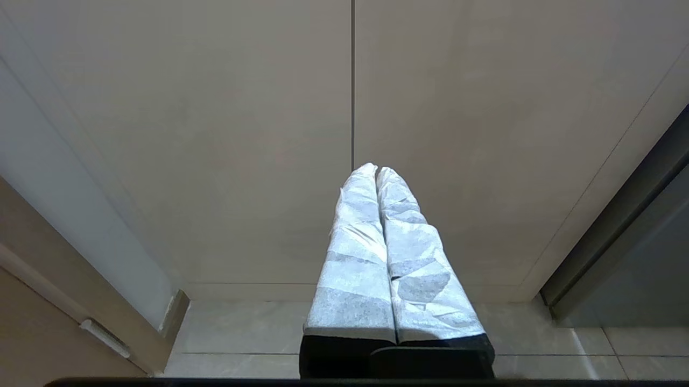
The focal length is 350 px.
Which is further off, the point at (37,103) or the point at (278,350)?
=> point at (278,350)
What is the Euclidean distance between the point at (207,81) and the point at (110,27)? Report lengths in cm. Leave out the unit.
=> 12.7
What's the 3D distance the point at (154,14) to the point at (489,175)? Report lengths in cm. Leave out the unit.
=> 56.5
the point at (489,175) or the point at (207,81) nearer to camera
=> point at (207,81)
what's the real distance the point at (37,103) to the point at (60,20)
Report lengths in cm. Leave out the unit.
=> 16.1
